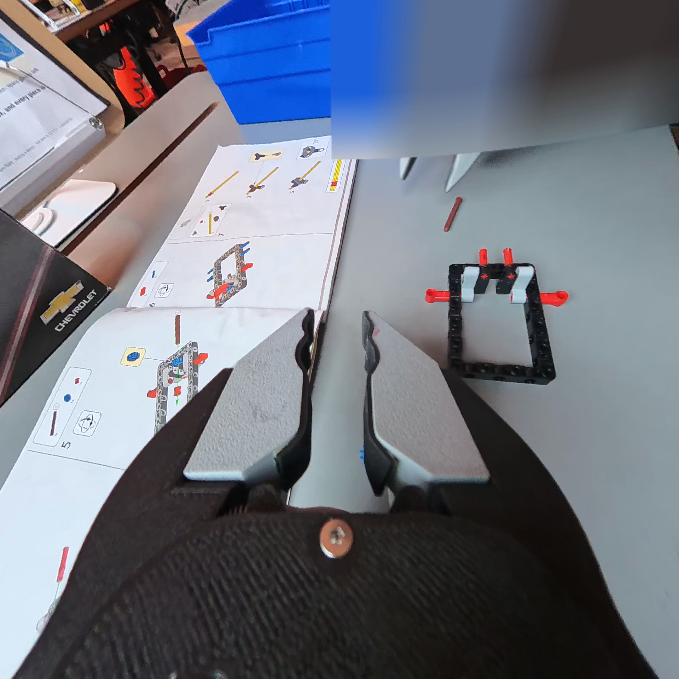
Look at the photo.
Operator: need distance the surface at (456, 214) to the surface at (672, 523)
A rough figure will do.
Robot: about 23 centimeters
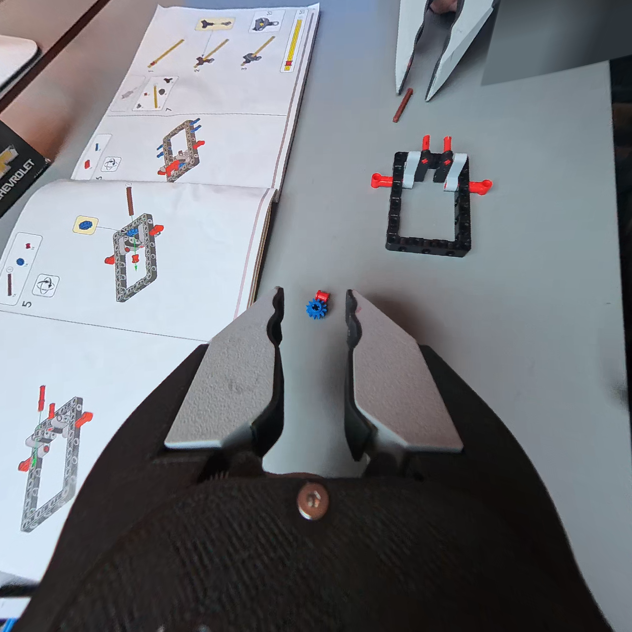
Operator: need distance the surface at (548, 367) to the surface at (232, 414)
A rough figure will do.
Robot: about 18 centimeters
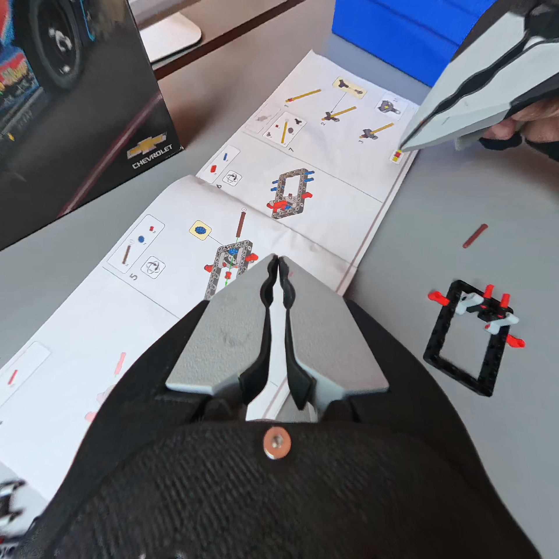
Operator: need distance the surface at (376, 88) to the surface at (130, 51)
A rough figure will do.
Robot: about 30 centimeters
